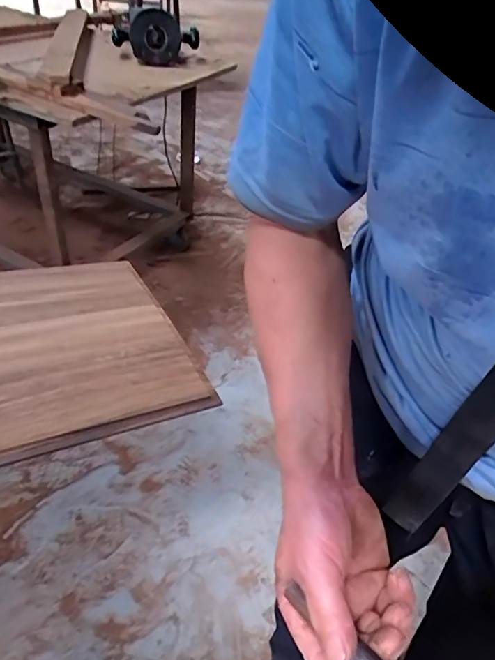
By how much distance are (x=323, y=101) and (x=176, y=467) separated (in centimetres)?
114.5

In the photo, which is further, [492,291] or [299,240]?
[299,240]

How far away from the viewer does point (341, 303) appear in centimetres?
39.9

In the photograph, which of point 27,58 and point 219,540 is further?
point 27,58

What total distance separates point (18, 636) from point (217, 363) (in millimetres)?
896

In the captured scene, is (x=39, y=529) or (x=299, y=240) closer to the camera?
(x=299, y=240)

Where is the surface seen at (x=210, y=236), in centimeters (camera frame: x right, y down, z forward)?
(-17.0, -42.7, 222.4)

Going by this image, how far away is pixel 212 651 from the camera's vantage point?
3.170 feet

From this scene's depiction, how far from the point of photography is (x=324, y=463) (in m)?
0.35

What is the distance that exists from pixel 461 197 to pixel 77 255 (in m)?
1.77

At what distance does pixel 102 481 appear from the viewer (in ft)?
4.02

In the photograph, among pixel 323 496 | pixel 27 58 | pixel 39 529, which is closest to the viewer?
pixel 323 496

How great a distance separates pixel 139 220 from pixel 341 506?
81.16 inches

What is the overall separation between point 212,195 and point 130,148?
568mm

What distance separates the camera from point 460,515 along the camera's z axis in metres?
0.50

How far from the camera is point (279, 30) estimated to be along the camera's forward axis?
0.29 meters

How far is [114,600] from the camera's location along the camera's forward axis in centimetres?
102.5

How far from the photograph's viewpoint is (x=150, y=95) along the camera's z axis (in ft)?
4.48

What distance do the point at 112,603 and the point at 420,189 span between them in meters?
1.07

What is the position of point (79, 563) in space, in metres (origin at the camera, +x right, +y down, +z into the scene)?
(-0.374, 0.521, 1.073)

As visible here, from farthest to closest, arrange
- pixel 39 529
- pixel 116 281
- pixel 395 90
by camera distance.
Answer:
pixel 39 529 > pixel 116 281 > pixel 395 90

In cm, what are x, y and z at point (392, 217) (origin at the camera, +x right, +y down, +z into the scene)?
(8.6, -6.6, 28.6)

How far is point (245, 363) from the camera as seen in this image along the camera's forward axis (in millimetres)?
1643
